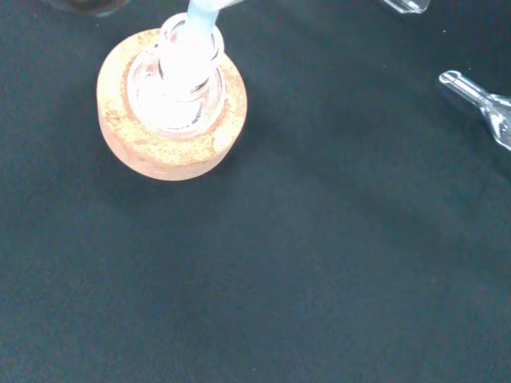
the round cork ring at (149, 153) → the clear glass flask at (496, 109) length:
25.2 centimeters
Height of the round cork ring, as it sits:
2.9 centimeters
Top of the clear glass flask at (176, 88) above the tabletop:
7.8 centimeters
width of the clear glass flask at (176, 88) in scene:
4.8 centimeters
